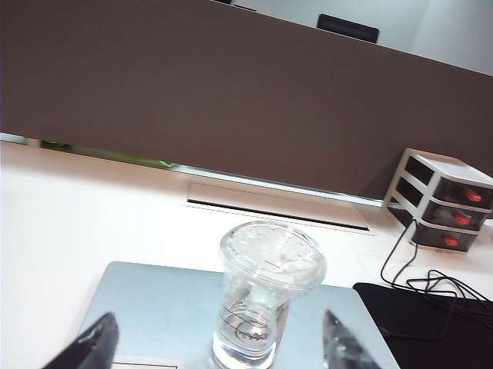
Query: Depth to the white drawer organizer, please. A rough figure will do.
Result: 656 millimeters
